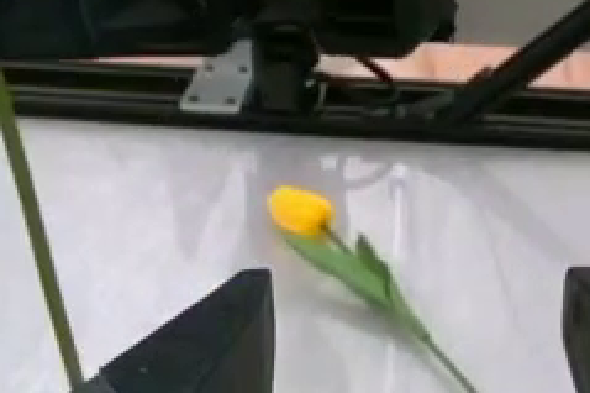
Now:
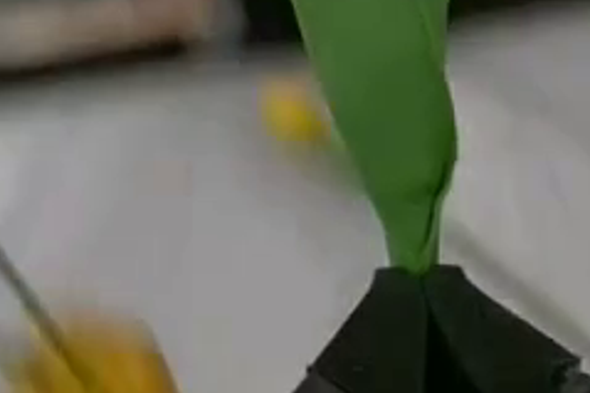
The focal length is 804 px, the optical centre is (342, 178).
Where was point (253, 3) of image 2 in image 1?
[263, 72]
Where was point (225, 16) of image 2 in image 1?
[228, 76]
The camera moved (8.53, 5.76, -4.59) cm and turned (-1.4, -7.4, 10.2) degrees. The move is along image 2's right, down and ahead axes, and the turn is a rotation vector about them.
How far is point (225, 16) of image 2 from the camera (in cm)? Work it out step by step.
In image 1: (228, 76)
Lens distortion: small
Corrected for the turn = (228, 76) rotated by (1.4, 7.4, -10.2) degrees = (314, 70)
Disparity in x = 314 - 225 = 89 px
Pixels from centre = 314 - 342 = -28 px
Depth = (focal length * move right - pixels from centre * move ahead) / disparity = (804 * 8.53 - (-28) * (-4.59)) / 89 = (6858.12 - 128.52) / 89 = 6729.6 / 89 = 75.6 cm
